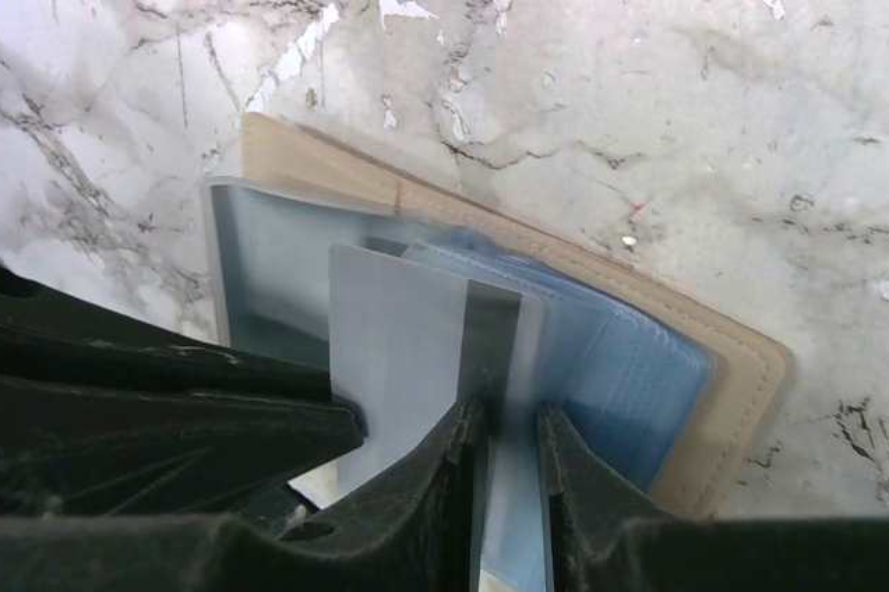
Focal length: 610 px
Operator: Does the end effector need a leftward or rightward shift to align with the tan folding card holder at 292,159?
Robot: Left.
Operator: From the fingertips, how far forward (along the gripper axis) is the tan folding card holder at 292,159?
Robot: 7.9 cm.
